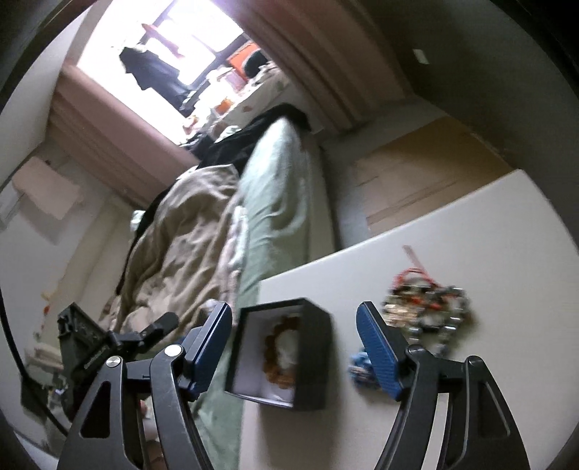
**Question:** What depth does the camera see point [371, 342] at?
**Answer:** 9.2 cm

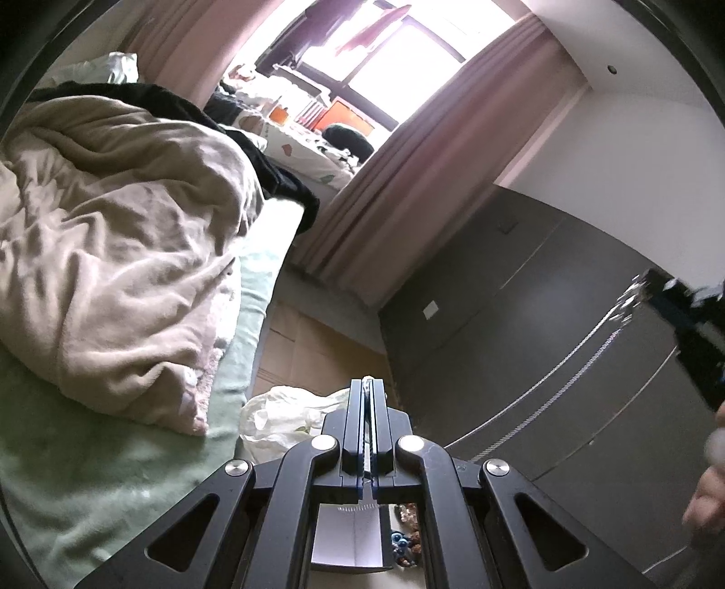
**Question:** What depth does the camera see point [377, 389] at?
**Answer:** 11.5 cm

